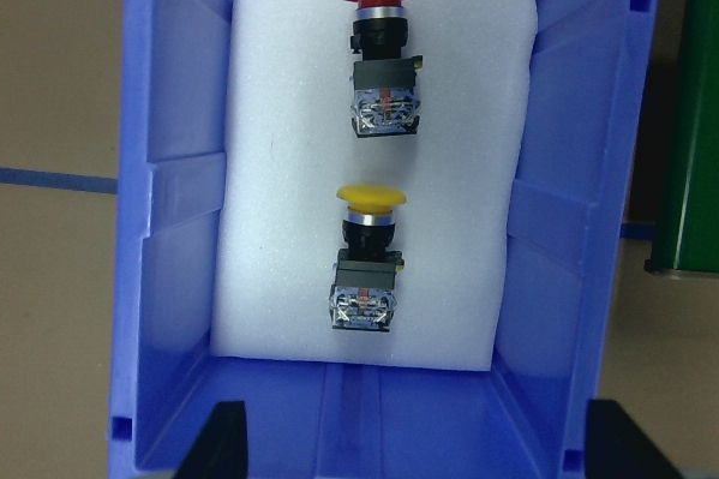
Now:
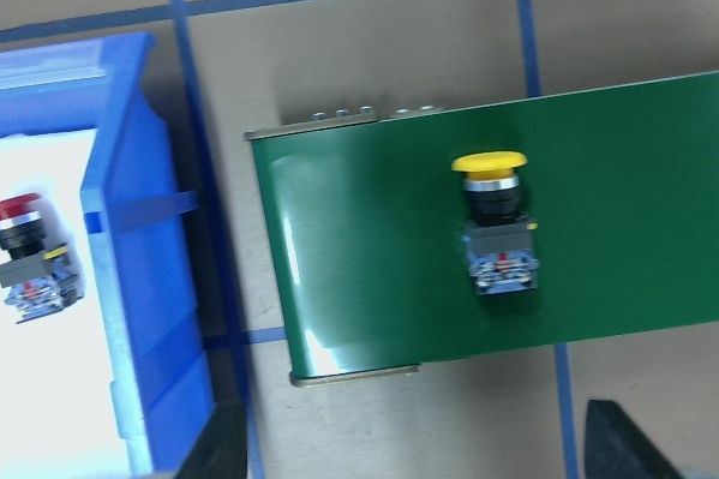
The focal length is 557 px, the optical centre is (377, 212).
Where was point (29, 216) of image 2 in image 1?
[402, 11]
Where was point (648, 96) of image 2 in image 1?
out of view
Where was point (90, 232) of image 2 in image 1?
[629, 9]
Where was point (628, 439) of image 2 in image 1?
on the gripper
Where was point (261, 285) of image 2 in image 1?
hidden
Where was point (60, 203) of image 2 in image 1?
[414, 12]
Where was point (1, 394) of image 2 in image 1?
[280, 225]
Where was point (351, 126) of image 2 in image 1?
out of view
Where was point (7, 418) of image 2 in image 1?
[280, 255]
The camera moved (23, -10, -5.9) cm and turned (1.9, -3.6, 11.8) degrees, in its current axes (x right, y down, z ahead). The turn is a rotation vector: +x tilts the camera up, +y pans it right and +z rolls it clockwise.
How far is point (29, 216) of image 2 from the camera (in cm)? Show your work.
Same point in image 1: (402, 11)
Lens distortion: small
Without the rotation = (402, 11) rotated by (-1.9, 3.6, -11.8) degrees = (397, 27)
Disparity in x = 397 - 29 = 368 px
Pixels from centre = 397 - 377 = 20 px
Depth = (focal length * move right - pixels from centre * move ahead) / disparity = (557 * 23 - 20 * (-5.9)) / 368 = (12811 - (-118)) / 368 = 12929 / 368 = 35.1 cm
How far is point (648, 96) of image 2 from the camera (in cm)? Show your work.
Same point in image 1: out of view, so can't triangulate
Estimated depth ~ 32.7 cm
